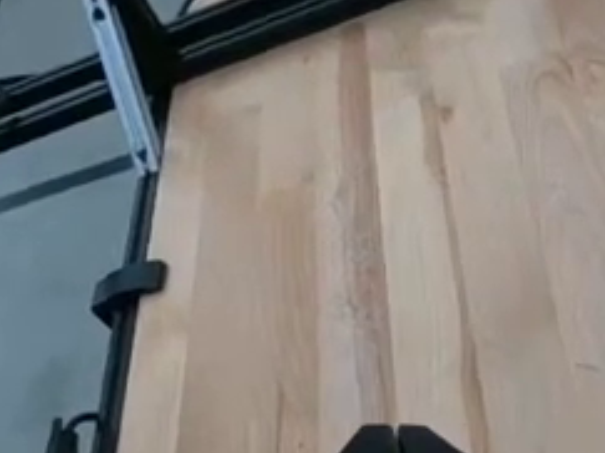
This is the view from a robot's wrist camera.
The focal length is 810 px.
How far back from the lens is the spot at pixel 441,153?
55.5 cm
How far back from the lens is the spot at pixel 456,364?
44.0 cm
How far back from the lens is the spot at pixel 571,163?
50.2 cm
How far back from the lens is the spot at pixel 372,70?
64.9 cm
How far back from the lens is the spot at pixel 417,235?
51.5 cm
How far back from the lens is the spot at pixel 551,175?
50.1 cm
